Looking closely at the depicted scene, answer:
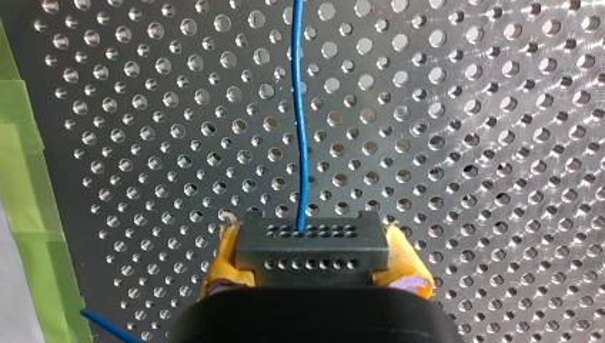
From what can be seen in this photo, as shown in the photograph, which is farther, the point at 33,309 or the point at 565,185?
the point at 33,309

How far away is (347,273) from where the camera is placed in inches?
4.67

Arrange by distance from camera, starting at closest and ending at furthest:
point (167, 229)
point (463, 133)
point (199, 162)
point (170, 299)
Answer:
1. point (463, 133)
2. point (199, 162)
3. point (167, 229)
4. point (170, 299)

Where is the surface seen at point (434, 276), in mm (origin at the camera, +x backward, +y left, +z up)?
(-298, -90, -64)

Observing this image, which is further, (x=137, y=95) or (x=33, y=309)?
(x=33, y=309)

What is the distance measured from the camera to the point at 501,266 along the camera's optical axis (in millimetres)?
290

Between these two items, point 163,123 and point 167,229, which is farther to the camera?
point 167,229

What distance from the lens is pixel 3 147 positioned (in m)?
0.288

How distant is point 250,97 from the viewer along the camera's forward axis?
0.261 m

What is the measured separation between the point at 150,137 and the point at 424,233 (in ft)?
0.623

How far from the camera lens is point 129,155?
282mm

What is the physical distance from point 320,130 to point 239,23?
0.255 ft

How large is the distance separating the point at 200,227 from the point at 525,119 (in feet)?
0.717

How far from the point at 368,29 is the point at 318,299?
7.67 inches

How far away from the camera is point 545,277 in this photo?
290 mm

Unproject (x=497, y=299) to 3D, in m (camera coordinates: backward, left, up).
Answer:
(-0.300, -0.134, -0.080)

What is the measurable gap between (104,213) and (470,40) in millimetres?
259

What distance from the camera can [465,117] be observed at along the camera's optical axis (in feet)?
0.837

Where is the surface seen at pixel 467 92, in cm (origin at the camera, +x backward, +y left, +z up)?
(-25.0, -9.4, 5.3)

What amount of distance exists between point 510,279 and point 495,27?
0.164 m

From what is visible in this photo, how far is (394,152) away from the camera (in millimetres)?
267

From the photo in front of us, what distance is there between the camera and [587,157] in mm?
258

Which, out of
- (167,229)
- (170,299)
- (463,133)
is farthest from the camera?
(170,299)
